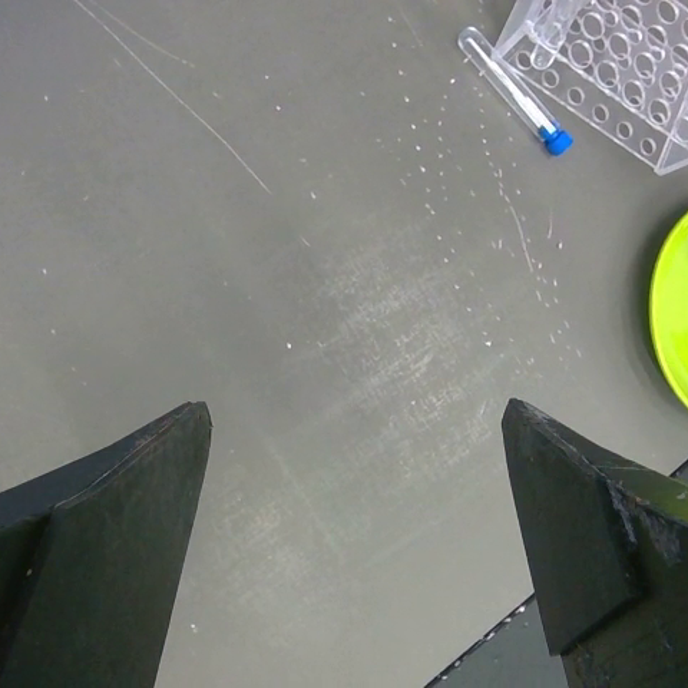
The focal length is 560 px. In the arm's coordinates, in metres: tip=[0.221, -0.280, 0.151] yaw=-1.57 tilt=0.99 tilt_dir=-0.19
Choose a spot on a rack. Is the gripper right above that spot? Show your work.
Rack: pixel (629, 73)
Where the gripper would land: (279, 407)
Gap right in the image: about 0.192 m
Gap up in the image: about 0.189 m
Image right, in the arm's axes = (cos(yaw), sin(yaw)) = (cos(-1.57), sin(-1.57)) = (0.001, -1.000)
Image up, in the arm's axes = (-sin(yaw), cos(yaw)) = (1.000, 0.001)
Move = gap right * image right + gap up * image up = 0.192 * (0.001, -1.000) + 0.189 * (1.000, 0.001) = (0.189, -0.192) m
Goal = tip + move = (0.221, -0.280) + (0.189, -0.192) = (0.410, -0.472) m
Distance to move = sqrt(0.189^2 + (-0.192)^2) = 0.269 m
Lined up (within 0.02 m)? 0.269 >= 0.02, so no
